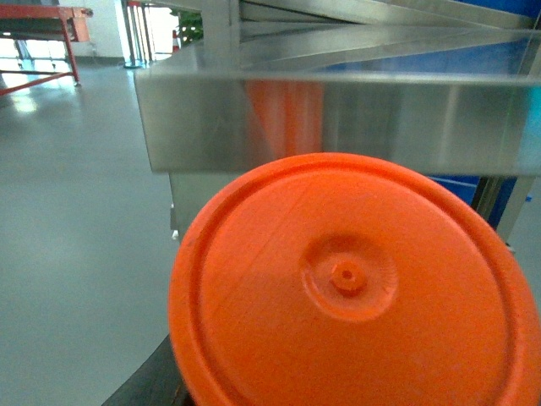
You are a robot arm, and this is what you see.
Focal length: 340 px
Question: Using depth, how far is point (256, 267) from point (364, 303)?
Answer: 23 mm

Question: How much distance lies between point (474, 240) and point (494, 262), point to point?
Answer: 5 mm

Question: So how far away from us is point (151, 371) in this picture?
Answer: 68 mm

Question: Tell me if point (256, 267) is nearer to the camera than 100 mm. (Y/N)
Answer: Y

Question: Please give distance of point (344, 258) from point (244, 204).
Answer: 24 mm

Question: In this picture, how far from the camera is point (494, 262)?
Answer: 66 mm

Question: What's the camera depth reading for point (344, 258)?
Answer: 71 mm

